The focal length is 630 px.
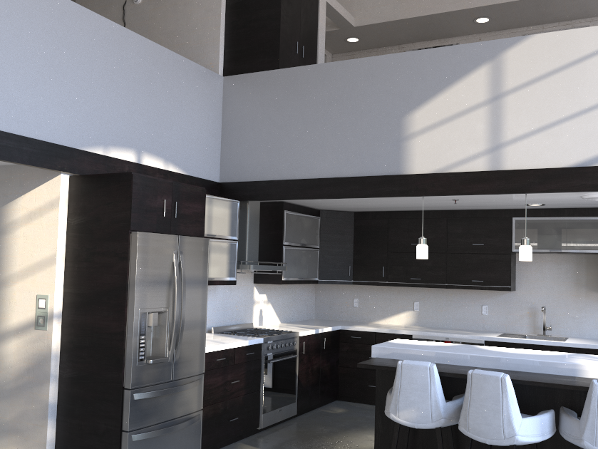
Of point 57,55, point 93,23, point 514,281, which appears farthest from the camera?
point 514,281

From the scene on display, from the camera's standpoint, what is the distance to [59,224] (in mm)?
4658

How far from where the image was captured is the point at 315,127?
5990 millimetres

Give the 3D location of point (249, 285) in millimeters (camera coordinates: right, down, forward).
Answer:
(-550, 672, 6966)

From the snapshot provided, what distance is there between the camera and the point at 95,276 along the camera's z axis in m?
4.54

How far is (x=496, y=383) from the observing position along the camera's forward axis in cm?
384

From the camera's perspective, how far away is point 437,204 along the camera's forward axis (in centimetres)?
680

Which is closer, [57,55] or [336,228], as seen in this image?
[57,55]

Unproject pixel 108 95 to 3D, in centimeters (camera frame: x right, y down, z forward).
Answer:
(-153, -104, 509)

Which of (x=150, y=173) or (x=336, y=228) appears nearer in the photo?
(x=150, y=173)

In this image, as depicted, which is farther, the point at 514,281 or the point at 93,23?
the point at 514,281

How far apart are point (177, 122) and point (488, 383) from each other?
141 inches

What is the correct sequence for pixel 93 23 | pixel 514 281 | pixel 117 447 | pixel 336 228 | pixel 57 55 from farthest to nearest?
pixel 336 228 > pixel 514 281 > pixel 93 23 > pixel 57 55 > pixel 117 447

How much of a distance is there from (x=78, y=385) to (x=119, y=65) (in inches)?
101

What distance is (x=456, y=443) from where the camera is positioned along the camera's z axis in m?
4.60

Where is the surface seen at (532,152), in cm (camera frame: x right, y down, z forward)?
(187, -58, 506)

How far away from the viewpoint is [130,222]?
4428 millimetres

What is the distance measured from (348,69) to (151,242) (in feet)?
8.42

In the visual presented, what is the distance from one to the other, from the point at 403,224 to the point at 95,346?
420 cm

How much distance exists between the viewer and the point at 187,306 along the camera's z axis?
4.87 meters

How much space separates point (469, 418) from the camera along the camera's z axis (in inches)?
155

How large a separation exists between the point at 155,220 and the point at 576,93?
3390 millimetres

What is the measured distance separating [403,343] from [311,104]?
94.8 inches
